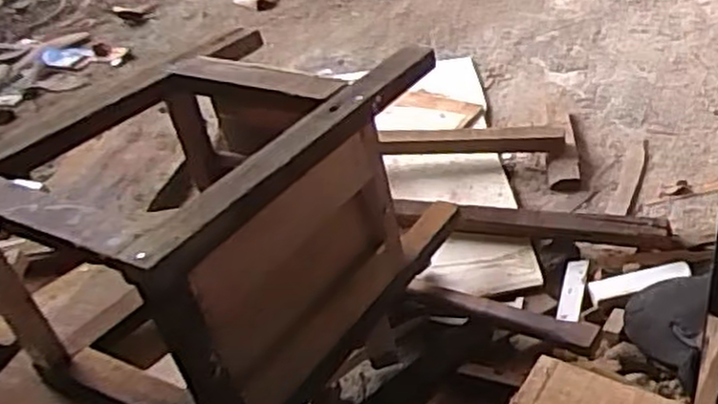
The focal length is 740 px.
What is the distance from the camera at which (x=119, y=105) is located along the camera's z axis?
0.74m

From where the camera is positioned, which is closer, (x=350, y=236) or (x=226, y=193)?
(x=226, y=193)

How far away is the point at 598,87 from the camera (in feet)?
3.56

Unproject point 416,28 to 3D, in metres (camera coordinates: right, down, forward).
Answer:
(0.108, -0.315, 1.353)

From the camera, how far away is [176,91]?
0.79 meters

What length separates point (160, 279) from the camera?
530 mm

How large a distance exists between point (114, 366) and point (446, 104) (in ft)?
1.90

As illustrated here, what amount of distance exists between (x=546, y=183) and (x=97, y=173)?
61.1 cm

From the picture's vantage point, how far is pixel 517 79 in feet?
3.79

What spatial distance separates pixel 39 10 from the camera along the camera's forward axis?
173.2cm

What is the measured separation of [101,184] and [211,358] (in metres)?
0.59

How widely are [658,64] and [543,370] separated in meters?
0.82

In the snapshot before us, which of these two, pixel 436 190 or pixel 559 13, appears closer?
pixel 436 190

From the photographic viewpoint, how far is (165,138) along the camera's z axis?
120.5cm

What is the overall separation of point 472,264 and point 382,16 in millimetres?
716

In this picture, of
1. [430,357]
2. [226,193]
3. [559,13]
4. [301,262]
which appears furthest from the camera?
[559,13]

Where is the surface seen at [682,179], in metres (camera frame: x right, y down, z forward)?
(0.408, -0.028, 0.880)

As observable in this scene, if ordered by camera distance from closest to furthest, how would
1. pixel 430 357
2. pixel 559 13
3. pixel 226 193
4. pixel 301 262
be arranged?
pixel 226 193 < pixel 301 262 < pixel 430 357 < pixel 559 13

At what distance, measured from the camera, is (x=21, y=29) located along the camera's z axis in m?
1.69

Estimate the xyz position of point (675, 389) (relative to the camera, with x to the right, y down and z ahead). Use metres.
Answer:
(0.302, 0.183, 0.675)

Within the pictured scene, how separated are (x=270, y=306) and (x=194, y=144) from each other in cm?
24.8

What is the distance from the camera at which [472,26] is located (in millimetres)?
1305

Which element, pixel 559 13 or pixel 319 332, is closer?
pixel 319 332
